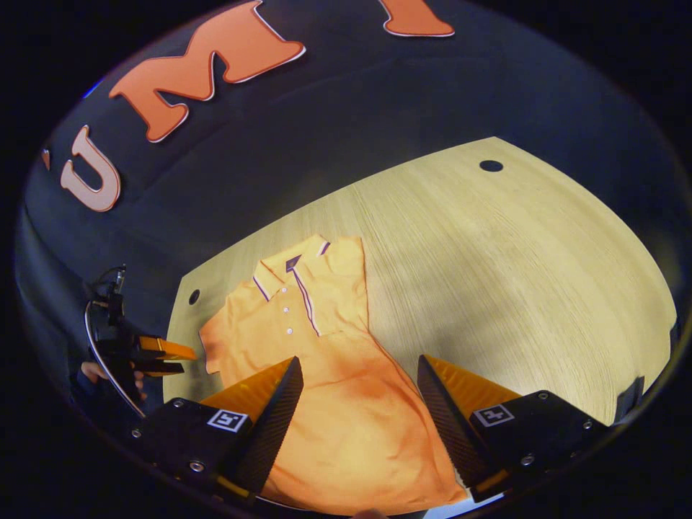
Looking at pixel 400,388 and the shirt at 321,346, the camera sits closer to pixel 400,388.
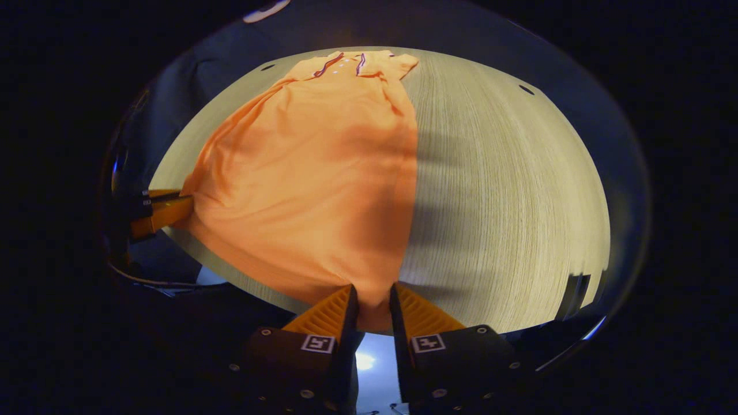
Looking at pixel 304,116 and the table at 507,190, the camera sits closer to the table at 507,190.
